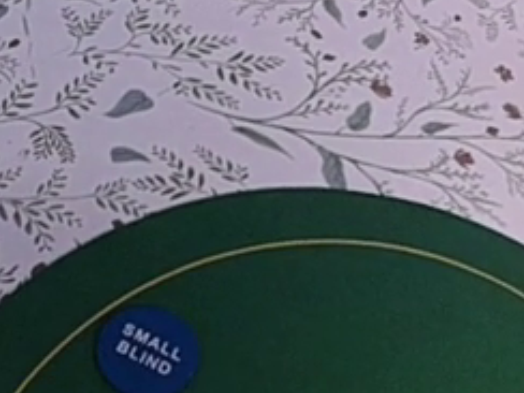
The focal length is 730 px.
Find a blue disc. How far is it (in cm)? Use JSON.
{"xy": [149, 351], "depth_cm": 34.3}
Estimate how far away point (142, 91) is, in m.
0.449
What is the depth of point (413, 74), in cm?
50.8
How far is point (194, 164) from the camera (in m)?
0.422
